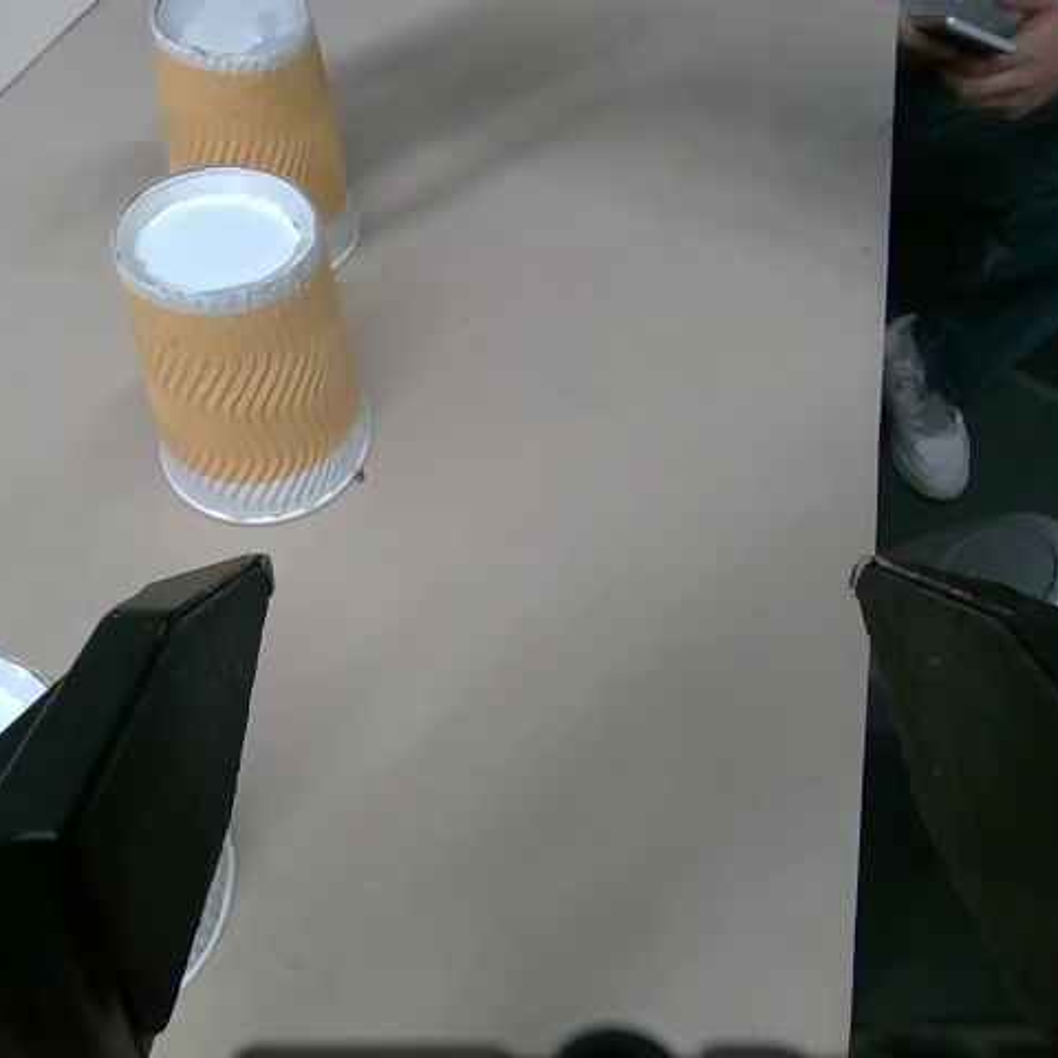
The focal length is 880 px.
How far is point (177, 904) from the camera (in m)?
0.07
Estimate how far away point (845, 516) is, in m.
0.29
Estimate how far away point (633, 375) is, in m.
0.32
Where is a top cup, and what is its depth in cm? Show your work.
Position in the image: (245, 89)
Endpoints: (169, 147), (335, 115)
Size in the image = sqrt((335 - 169)^2 + (147 - 115)^2) = 169 px
Physical size ≈ 5.7 cm
Depth = focal length * physical size / size in the image = 880 * 5.7 / 169 = 29.7 cm
